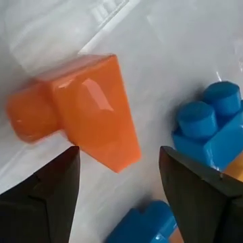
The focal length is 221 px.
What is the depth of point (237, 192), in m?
0.062
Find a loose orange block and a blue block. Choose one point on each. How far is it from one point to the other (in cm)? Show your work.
Loose orange block: pixel (83, 111), depth ≈ 10.3 cm
Blue block: pixel (215, 132), depth ≈ 16.5 cm
Difference in the image plane ≈ 9.7 cm
Depth difference = 16.5 − 10.3 = 6.2 cm
Distance = √(difference in the image plane² + depth difference²) = √(9.7² + 6.2²) = 11.5 cm
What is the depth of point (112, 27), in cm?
13.9
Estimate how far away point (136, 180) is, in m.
0.179
